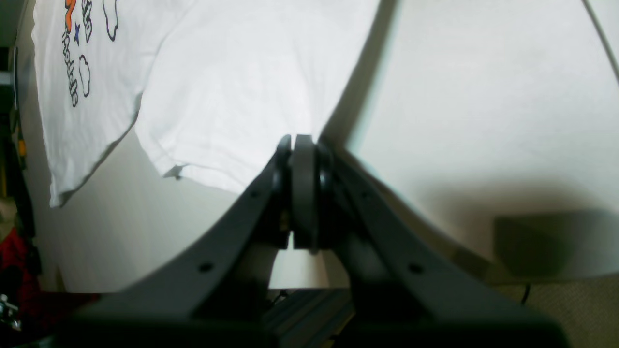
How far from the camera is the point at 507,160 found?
81 millimetres

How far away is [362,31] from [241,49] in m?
0.070

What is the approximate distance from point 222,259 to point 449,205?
0.253ft

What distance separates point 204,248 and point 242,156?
0.304ft

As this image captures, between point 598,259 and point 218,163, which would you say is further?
point 218,163

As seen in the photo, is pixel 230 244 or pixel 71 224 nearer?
pixel 230 244

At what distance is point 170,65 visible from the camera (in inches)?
7.04

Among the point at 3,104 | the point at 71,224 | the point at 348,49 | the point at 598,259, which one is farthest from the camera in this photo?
the point at 3,104

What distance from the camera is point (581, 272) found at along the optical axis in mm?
75

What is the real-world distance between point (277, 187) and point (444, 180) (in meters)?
0.058

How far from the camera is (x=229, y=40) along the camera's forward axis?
0.474 ft

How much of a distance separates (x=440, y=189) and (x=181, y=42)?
0.174 meters

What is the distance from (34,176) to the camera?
0.578 meters

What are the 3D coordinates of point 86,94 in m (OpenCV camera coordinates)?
(-0.246, -0.087, 0.288)

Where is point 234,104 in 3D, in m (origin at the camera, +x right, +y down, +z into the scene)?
(-0.043, -0.039, 0.150)

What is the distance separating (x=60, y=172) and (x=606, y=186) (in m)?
0.580

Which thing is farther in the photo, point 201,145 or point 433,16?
point 201,145

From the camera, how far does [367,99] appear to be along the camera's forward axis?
0.105 metres

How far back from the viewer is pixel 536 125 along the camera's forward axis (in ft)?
0.244

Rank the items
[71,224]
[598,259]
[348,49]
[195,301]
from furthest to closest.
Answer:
1. [71,224]
2. [348,49]
3. [598,259]
4. [195,301]

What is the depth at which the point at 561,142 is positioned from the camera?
7.2 centimetres

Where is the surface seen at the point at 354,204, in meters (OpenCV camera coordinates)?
(0.013, 0.009, 0.080)

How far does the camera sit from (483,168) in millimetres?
85
